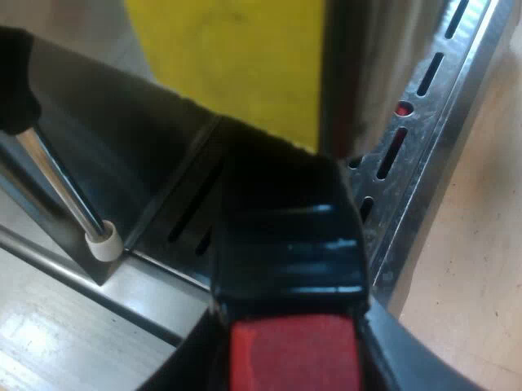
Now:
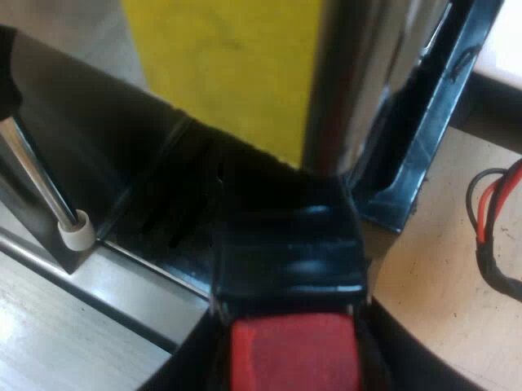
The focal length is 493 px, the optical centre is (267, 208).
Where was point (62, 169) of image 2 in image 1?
[86, 180]
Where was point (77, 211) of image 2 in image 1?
[104, 221]
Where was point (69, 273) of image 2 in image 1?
[99, 284]
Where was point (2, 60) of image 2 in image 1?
[19, 71]
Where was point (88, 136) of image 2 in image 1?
[111, 146]
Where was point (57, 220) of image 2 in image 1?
[84, 231]
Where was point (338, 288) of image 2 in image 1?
moved
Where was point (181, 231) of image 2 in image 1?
[208, 238]
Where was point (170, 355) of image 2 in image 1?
on the gripper
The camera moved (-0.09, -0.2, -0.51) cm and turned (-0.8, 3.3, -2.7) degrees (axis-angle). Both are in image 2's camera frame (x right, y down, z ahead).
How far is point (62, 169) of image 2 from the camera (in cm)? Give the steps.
In image 1: (86, 180)
Lens distortion: small
With the camera's turn undone = (86, 180) rotated by (0.8, -3.3, 2.7) degrees = (55, 163)
Disparity in x = 55 − 62 = -7 px, too small to triangulate
Estimated depth ≈ 19.3 cm
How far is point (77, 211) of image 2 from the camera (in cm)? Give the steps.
In image 1: (104, 221)
Lens distortion: small
With the camera's turn undone = (104, 221) rotated by (0.8, -3.3, 2.7) degrees = (72, 206)
Disparity in x = 72 − 77 = -5 px, too small to triangulate
Estimated depth ≈ 20.8 cm
